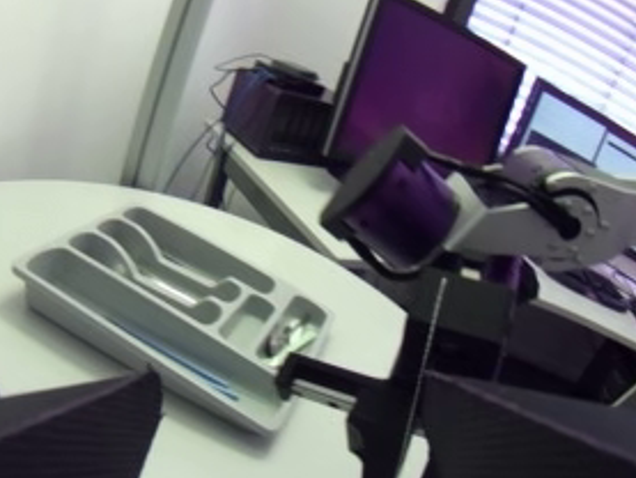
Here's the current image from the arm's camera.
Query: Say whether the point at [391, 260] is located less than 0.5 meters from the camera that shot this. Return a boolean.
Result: True
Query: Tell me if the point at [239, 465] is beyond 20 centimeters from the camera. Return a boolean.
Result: True
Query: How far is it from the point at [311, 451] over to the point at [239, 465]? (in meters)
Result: Roughly 0.090 meters.
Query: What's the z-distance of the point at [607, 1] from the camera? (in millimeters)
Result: Roughly 1976 millimeters.
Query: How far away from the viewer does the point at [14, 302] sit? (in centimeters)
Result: Roughly 55.9 centimeters.
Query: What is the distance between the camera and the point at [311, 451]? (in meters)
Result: Roughly 0.539 meters.
